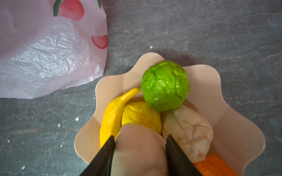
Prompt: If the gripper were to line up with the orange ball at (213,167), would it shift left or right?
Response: right

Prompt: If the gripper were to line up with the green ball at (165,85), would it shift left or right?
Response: right

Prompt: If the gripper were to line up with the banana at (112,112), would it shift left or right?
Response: left

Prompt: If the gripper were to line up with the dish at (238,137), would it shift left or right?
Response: right

